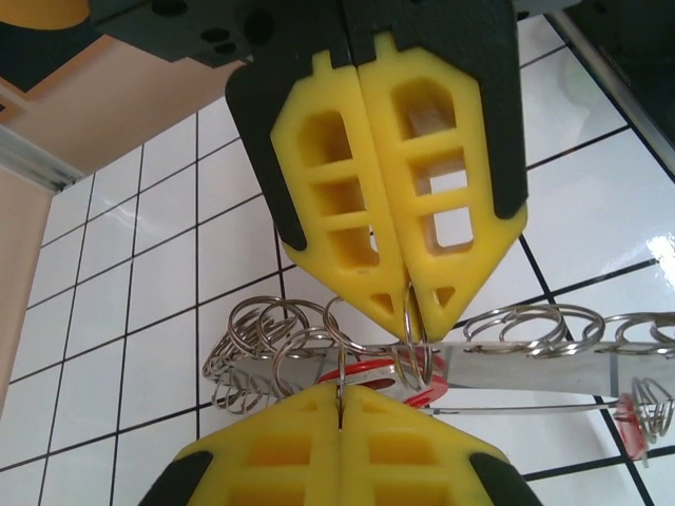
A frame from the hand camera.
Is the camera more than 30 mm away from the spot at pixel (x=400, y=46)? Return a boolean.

true

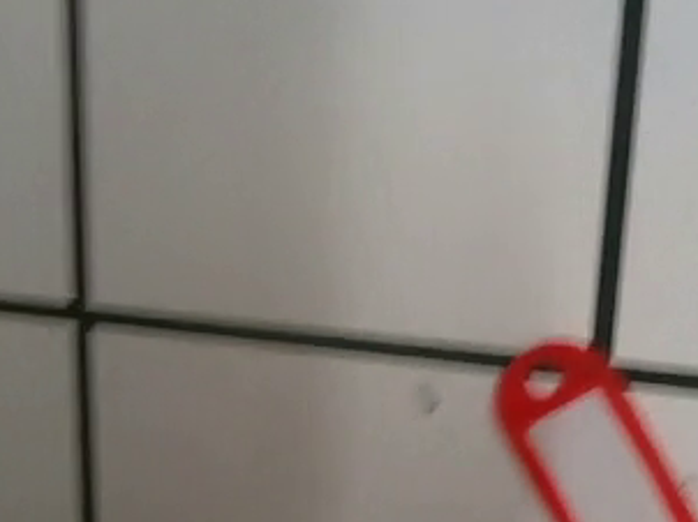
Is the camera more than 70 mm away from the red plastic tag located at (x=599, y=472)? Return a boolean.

true

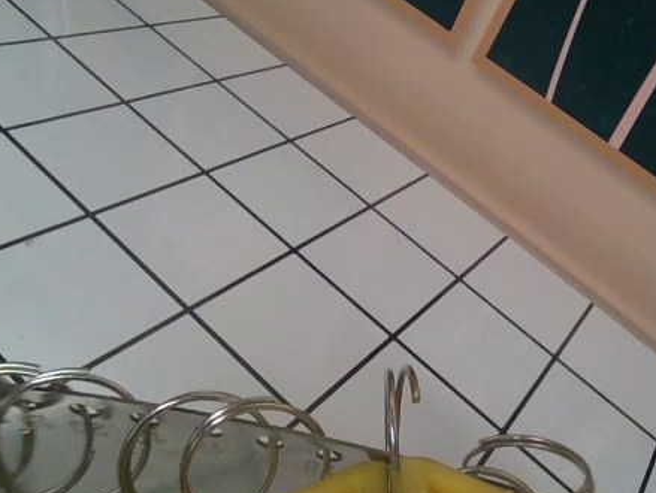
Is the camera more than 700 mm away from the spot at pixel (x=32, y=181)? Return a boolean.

false

